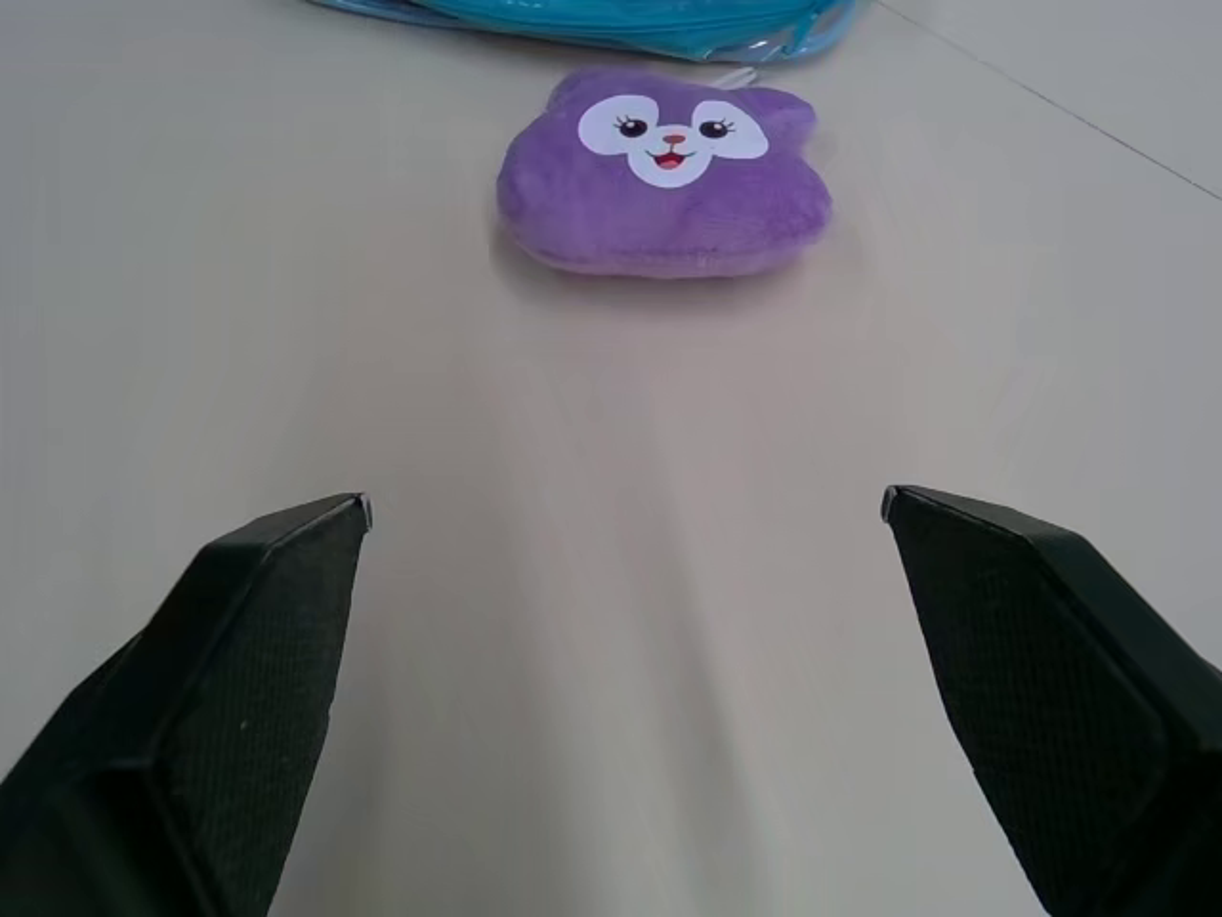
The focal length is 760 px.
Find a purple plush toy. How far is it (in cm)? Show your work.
Pixel: (646, 172)
Endpoints: (505, 164), (824, 185)
Span in pixels = sqrt((824 - 505)^2 + (185 - 164)^2) = 320 px
True span ≈ 9.6 cm
Distance from the camera = focal length * true span / span in pixels = 760 * 9.6 / 320 = 22.8 cm
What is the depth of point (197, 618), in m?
0.065
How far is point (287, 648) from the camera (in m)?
0.075
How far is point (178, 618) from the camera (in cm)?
6.5
